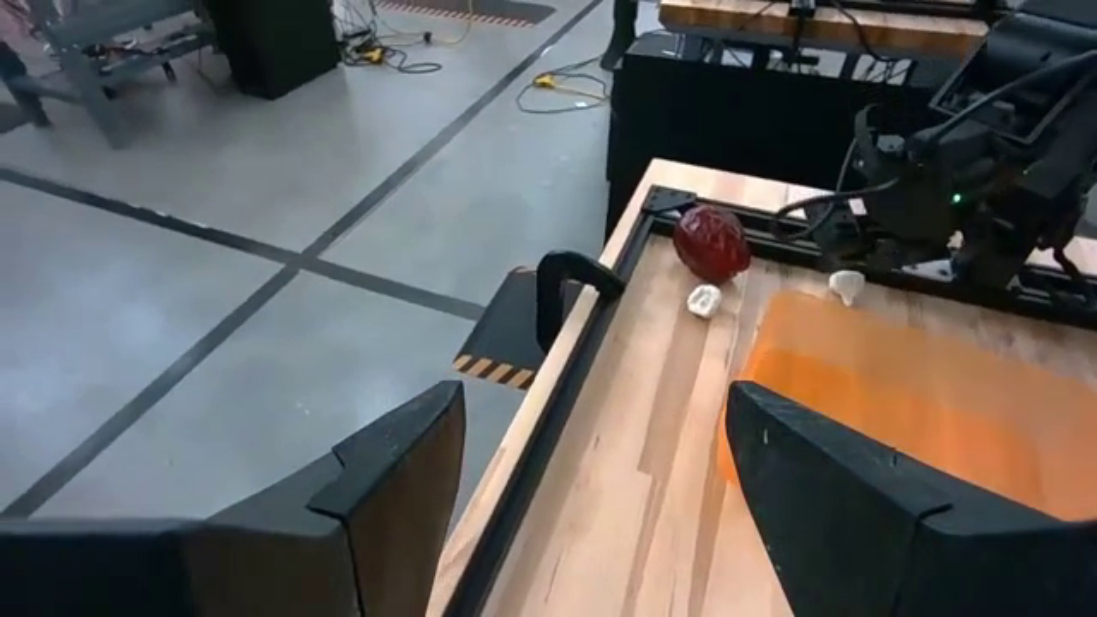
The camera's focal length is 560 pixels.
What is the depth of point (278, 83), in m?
3.000
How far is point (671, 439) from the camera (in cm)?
47.2
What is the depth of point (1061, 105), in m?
0.364
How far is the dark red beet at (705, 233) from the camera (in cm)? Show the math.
Actual size ≈ 8.5 cm
Endpoints: (690, 209), (732, 276)
Size in pixels = √((732 − 690)² + (276 − 209)²) = 79 px
Distance = focal length × actual size ÷ size in pixels = 560 × 8.5 ÷ 79 = 60.3 cm
